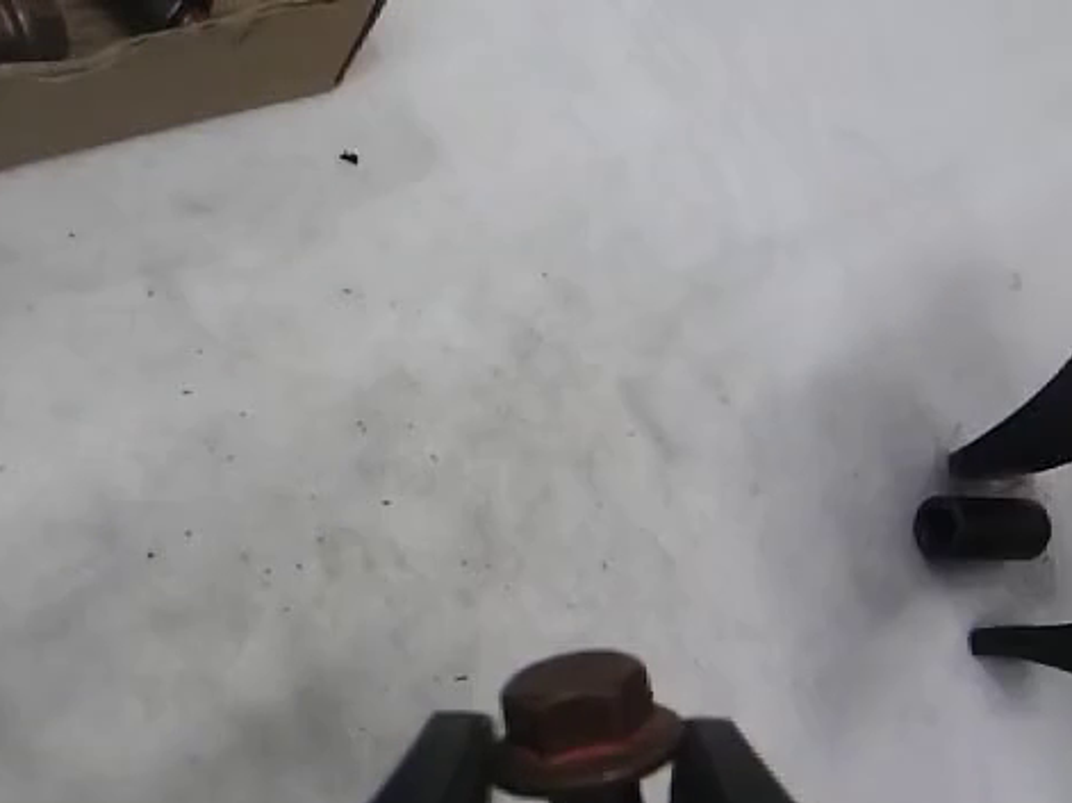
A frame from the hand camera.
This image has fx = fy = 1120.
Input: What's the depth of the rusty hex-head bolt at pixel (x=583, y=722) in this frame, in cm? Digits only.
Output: 10.8
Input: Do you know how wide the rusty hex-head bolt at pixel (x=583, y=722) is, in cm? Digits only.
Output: 1.6
